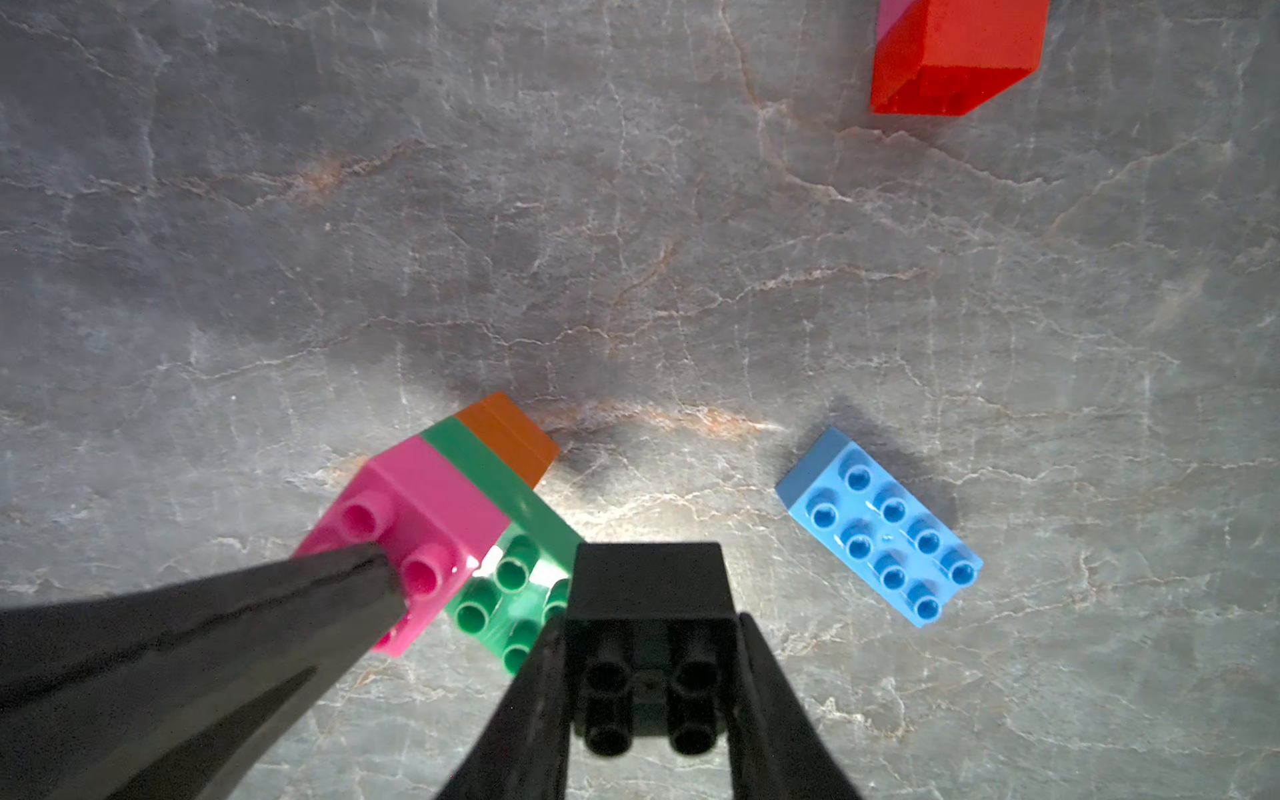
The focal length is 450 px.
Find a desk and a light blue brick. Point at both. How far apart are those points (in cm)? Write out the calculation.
Desk: pixel (345, 208), depth ~ 15.8 cm
Light blue brick: pixel (876, 526), depth ~ 15.3 cm
Difference in the image plane ~ 21.2 cm
Depth difference = 15.8 - 15.3 = 0.5 cm
Distance = sqrt(difference in the image plane**2 + depth difference**2) = sqrt(21.2**2 + 0.5**2) = 21.2 cm
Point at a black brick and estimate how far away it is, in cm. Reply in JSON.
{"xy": [647, 581], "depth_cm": 8.7}
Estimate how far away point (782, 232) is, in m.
0.156
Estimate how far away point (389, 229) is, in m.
0.159
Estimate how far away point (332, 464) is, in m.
0.174
